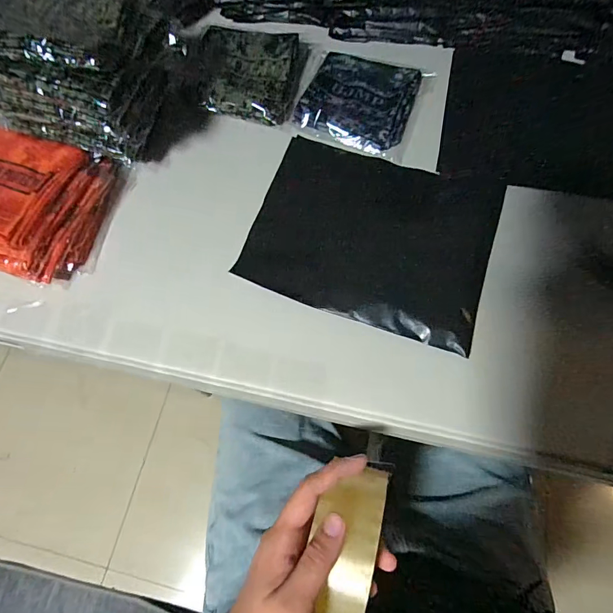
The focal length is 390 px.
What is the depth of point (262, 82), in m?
0.454
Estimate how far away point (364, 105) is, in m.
0.452
